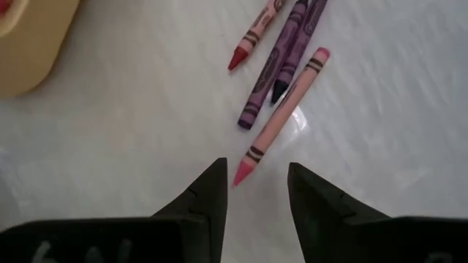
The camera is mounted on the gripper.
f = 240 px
To line the gripper up with the purple crayon located at column 287, row 39, it needs to move 2 cm to the right.
The gap from the gripper tips to the thin pink wax crayon located at column 278, row 119 is around 4 cm.
The fingertips would draw even with the purple crayon located at column 287, row 39 after a forward move of 5 cm.
